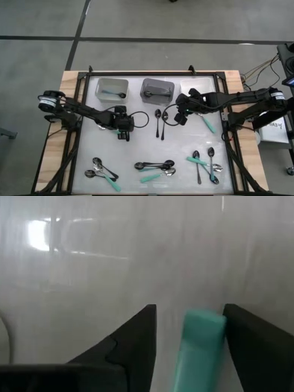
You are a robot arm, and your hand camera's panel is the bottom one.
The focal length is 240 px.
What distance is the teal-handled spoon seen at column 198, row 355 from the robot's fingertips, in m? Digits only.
0.022
